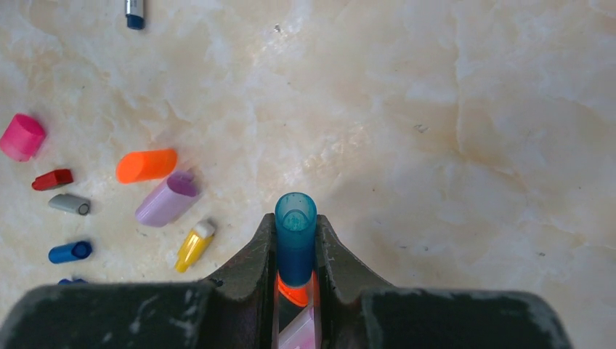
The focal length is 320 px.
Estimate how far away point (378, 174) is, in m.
0.177
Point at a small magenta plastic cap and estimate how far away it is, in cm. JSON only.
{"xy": [22, 138], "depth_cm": 24.9}
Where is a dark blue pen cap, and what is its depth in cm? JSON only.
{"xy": [75, 251], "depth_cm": 24.7}
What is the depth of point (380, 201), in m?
0.179
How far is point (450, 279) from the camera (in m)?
0.172
